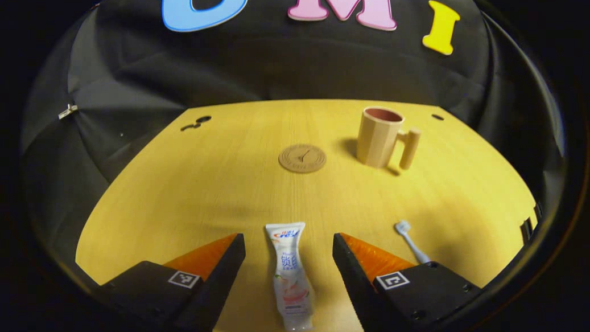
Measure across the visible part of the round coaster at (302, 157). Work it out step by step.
True span: about 9.4 cm
Edges: (278, 158), (326, 158)
Span in pixels = 326 - 278 = 48 px
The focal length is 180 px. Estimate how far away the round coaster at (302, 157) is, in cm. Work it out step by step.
Depth = focal length * true span / span in pixels = 180 * 9.4 / 48 = 35.2 cm
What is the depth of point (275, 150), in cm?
38.8
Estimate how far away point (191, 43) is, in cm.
40.5
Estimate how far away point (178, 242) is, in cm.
20.0
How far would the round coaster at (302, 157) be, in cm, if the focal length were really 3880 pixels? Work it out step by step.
Depth = focal length * true span / span in pixels = 3880 * 9.4 / 48 = 759.8 cm
